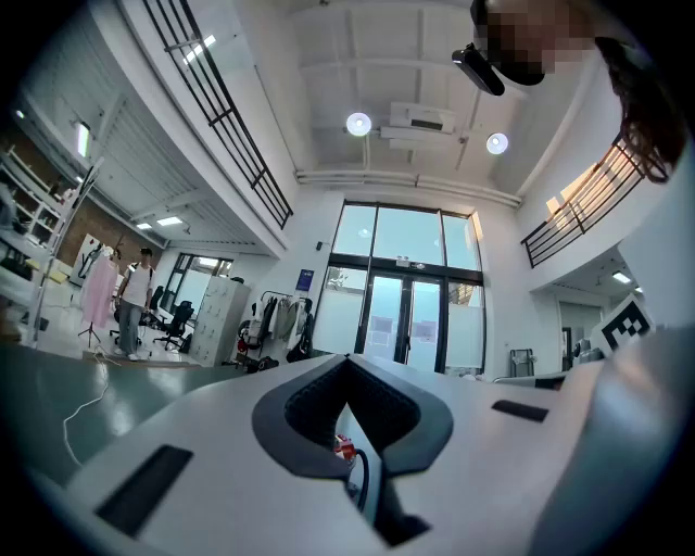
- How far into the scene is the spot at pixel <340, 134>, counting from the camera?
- 357 cm
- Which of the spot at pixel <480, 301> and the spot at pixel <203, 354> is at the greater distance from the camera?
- the spot at pixel <480, 301>
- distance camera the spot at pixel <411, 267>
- 345 cm
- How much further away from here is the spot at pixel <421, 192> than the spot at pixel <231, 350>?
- 102 cm
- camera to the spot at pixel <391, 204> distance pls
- 428 cm
